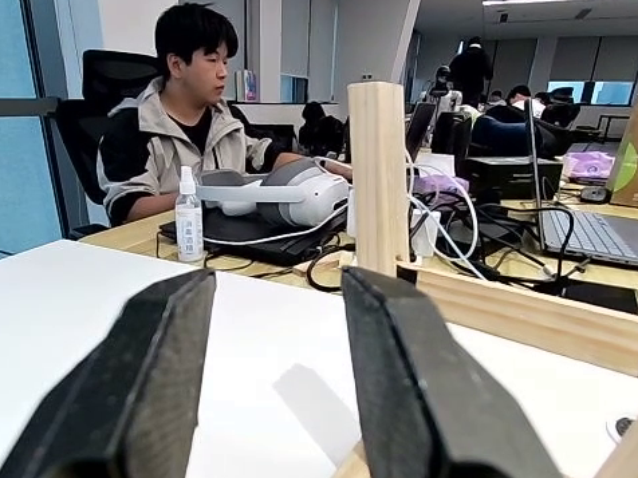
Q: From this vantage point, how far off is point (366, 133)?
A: 21.7 cm.
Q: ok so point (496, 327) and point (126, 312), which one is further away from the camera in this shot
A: Point (496, 327).
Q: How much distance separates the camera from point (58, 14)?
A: 151.8 cm.
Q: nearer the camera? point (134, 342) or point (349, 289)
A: Point (134, 342).
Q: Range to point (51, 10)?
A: 152.9 cm.
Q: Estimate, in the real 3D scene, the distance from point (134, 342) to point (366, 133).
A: 17.8 cm.
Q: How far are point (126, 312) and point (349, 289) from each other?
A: 5.1 cm.
